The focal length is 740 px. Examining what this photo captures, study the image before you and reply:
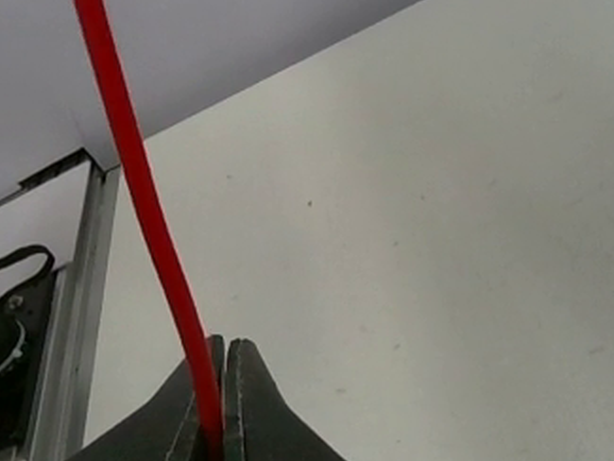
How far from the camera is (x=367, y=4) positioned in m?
0.82

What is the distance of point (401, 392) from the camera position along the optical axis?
450mm

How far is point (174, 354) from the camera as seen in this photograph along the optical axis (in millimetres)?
564

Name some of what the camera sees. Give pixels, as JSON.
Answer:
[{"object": "thin red cord", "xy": [118, 129]}]

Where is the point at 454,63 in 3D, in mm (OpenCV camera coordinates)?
(131, -149, 679)

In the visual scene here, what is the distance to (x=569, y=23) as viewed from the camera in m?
0.65

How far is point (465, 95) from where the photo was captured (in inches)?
25.07

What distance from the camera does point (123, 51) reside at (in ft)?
2.69

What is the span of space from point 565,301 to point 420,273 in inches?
4.02

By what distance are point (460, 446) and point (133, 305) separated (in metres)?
0.33

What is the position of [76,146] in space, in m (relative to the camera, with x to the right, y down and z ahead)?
(-0.278, -0.101, 0.882)

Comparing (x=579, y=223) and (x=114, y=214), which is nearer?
(x=579, y=223)

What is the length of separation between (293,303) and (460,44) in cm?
31.0

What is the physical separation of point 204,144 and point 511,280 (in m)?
0.41

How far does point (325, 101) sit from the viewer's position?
2.408 ft

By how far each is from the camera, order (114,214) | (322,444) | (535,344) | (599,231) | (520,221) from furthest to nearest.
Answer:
(114,214) → (520,221) → (599,231) → (535,344) → (322,444)

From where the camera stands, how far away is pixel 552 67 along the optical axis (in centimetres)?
61.4

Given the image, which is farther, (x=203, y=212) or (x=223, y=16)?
(x=223, y=16)
